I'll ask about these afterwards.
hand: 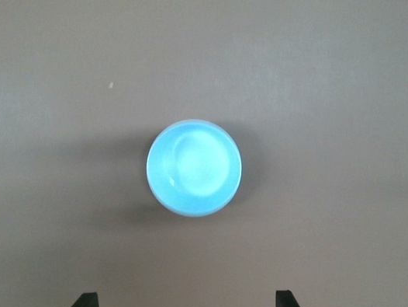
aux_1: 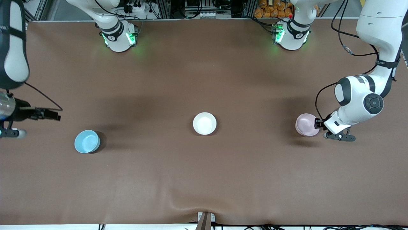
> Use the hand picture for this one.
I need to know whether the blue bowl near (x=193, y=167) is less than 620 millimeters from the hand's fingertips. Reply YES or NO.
YES.
